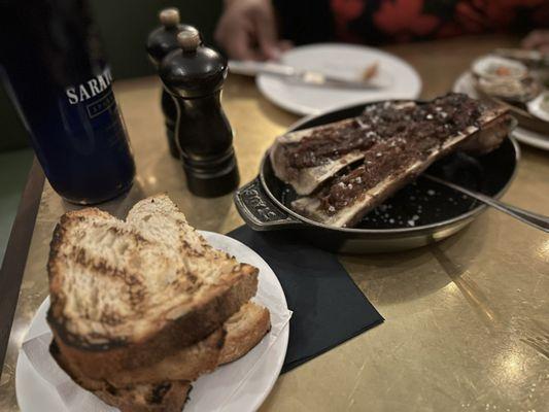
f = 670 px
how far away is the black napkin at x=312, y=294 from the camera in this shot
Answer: approximately 0.470 m
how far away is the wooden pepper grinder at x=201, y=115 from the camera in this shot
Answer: approximately 0.508 m
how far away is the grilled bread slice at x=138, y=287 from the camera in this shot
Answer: approximately 0.414 m
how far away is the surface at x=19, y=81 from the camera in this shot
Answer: approximately 0.452 m
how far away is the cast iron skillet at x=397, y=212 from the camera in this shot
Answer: approximately 0.520 m
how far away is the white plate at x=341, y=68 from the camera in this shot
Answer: approximately 0.737 m
